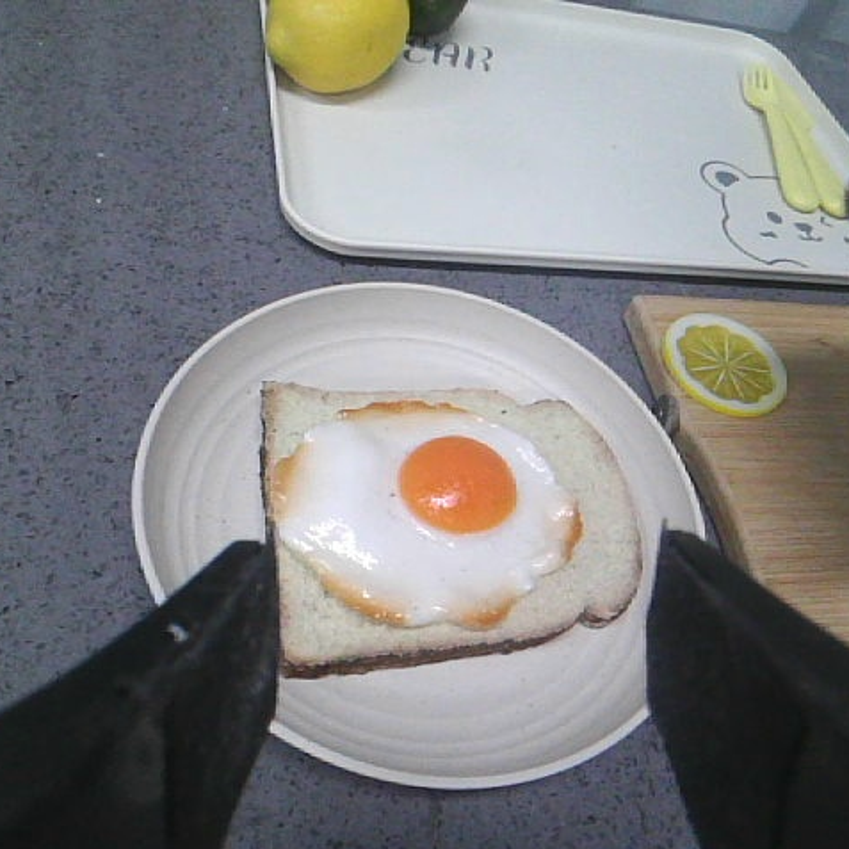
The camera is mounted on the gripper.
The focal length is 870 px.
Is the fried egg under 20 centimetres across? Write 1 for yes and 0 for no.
1
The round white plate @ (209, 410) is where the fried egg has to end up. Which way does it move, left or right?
left
